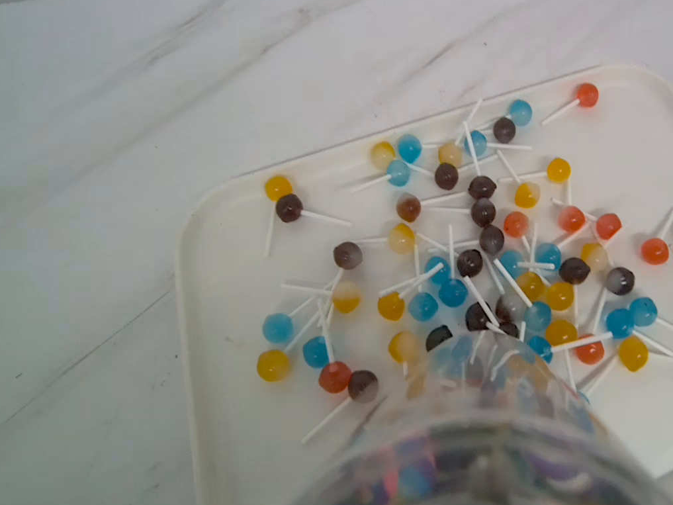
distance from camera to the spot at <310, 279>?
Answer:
25 centimetres
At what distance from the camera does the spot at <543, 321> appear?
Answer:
20 centimetres
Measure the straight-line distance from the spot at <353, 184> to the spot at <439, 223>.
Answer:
6 centimetres
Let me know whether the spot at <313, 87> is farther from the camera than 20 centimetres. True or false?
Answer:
True
